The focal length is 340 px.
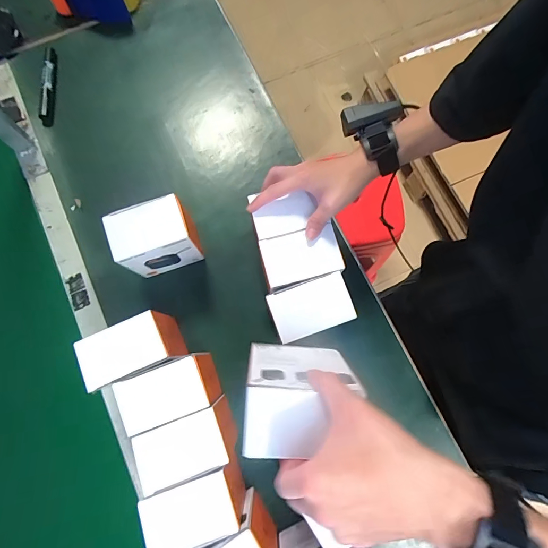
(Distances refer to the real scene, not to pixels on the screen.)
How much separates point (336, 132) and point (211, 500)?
143.0 cm

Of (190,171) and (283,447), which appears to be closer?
(283,447)

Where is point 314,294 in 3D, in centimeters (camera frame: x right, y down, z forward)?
(5.1, 2.6, 42.2)

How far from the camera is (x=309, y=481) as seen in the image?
0.768 feet

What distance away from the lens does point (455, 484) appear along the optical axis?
212 mm

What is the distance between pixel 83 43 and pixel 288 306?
620mm

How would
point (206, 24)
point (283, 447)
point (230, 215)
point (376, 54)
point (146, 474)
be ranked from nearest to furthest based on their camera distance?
point (283, 447), point (146, 474), point (230, 215), point (206, 24), point (376, 54)

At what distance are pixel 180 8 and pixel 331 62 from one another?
108.0 cm

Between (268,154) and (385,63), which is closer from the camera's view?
(268,154)

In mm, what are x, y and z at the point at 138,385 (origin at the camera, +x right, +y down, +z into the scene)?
(-158, 130, 397)

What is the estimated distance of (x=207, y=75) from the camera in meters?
0.598

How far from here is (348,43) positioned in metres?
1.507

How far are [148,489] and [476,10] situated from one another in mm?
2083

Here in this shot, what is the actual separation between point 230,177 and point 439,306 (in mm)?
378

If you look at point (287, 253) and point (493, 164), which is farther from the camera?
point (287, 253)

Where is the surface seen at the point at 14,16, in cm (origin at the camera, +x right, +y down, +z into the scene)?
(-48.8, -48.4, 63.8)

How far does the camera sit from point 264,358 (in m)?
0.347

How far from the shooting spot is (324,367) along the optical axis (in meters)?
0.332

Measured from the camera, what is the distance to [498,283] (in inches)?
12.93

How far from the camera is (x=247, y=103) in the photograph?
23.27 inches

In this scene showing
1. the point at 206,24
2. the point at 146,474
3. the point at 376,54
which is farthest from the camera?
the point at 376,54

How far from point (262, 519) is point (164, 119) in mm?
633

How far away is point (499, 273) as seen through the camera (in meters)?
0.324
